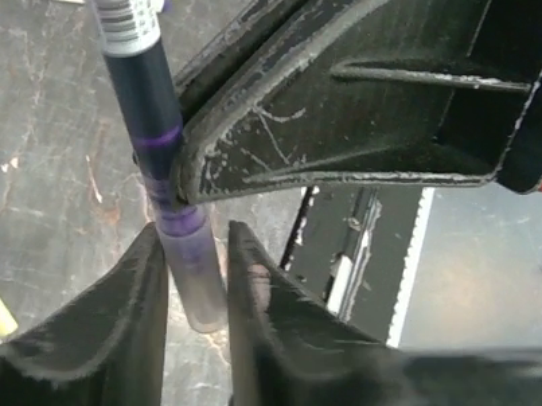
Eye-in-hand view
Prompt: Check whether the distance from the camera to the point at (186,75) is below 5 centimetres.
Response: no

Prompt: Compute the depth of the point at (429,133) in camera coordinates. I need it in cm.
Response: 14.5

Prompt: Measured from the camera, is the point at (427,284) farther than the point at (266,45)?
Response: yes

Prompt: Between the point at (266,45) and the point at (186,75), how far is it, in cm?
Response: 1.6

